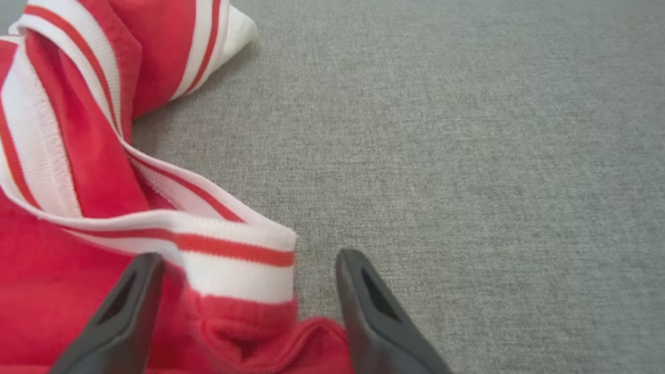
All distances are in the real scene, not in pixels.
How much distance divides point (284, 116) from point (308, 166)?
0.028 m

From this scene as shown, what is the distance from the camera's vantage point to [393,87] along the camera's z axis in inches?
7.27

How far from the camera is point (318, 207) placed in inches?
5.61

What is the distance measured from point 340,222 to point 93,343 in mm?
83

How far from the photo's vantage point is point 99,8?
136mm

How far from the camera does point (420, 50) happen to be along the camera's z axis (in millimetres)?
204

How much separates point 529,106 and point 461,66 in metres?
0.033

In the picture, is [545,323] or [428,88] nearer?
[545,323]

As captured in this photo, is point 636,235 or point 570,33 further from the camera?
point 570,33

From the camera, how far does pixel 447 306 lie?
0.124 meters

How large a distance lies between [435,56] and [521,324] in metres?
0.121

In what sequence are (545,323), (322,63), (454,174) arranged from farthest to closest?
(322,63) → (454,174) → (545,323)

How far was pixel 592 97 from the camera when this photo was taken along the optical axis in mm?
187

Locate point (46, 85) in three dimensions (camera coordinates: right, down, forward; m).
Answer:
(-0.087, -0.031, 0.123)

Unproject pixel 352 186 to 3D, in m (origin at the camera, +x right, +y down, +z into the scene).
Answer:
(0.006, 0.000, 0.149)

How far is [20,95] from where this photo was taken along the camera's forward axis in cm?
12.0

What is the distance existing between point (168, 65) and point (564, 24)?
18.3 centimetres

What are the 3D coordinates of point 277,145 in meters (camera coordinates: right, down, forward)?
(-0.020, -0.015, 0.160)

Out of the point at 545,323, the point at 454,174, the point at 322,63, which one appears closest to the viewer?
the point at 545,323

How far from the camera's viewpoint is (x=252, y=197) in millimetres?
143

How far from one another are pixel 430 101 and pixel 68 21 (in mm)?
131

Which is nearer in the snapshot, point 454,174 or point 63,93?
point 63,93

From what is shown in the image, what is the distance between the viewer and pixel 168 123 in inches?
6.52
